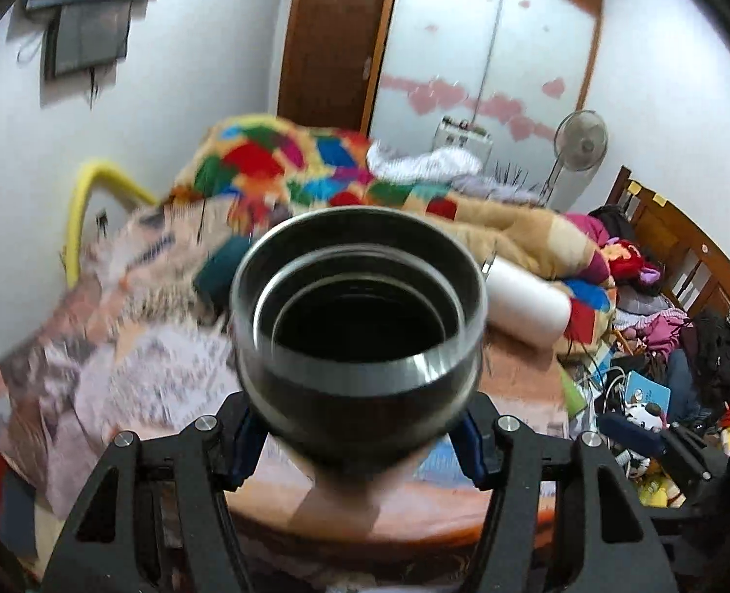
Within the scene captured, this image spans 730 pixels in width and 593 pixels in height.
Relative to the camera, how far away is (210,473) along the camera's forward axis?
58 millimetres

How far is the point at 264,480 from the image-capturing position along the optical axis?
0.718ft

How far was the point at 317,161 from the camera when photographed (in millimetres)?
901

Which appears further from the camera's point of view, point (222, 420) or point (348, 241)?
point (348, 241)

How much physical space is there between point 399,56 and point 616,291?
1882 mm

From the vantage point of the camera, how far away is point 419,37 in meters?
1.411

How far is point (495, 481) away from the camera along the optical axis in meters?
0.064

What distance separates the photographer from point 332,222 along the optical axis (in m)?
0.102

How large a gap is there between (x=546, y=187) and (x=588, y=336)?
1557 mm

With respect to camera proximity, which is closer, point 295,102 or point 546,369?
point 546,369

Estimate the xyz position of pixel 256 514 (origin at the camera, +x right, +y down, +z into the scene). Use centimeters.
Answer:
(-9.3, 19.1, 19.9)

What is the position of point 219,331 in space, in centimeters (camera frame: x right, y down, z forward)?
(-17.3, 4.2, 32.6)

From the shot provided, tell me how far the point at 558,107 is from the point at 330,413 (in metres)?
2.460

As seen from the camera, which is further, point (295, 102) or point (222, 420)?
point (295, 102)

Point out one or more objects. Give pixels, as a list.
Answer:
- dark steel cup (358, 335)

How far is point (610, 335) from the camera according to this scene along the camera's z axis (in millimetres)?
725

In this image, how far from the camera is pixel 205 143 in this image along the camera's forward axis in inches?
29.85

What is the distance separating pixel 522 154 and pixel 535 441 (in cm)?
234.0
